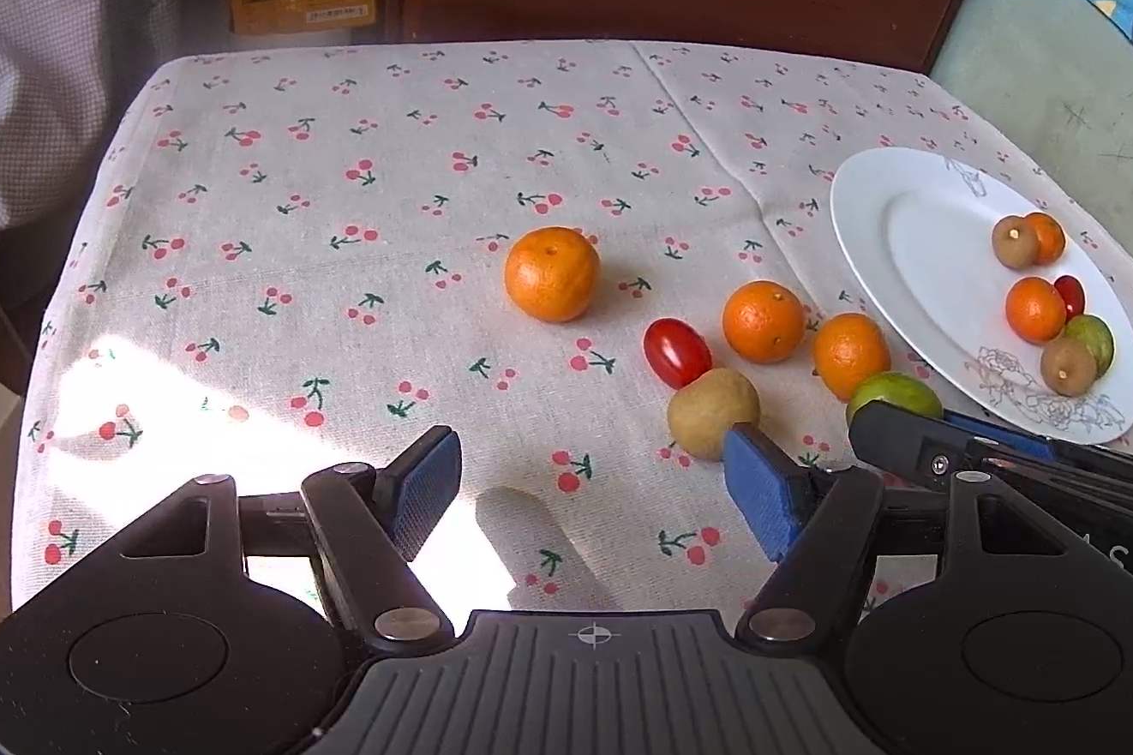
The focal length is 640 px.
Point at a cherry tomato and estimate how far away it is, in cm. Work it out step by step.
Location: (679, 354)
Edges: (651, 367), (697, 333)
Size in the image = sqrt((697 - 651)**2 + (367 - 333)**2) = 57 px
Physical size ~ 1.9 cm
Distance = focal length * physical size / size in the image = 640 * 1.9 / 57 = 21.3 cm
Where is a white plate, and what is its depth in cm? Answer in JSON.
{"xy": [917, 218], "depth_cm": 30.8}
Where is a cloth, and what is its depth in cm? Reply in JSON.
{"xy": [278, 296], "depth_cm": 20.3}
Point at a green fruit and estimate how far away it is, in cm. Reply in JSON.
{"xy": [1083, 326], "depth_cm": 24.2}
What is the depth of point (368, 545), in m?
0.076
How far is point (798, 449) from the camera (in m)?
0.202
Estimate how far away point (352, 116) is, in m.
0.284
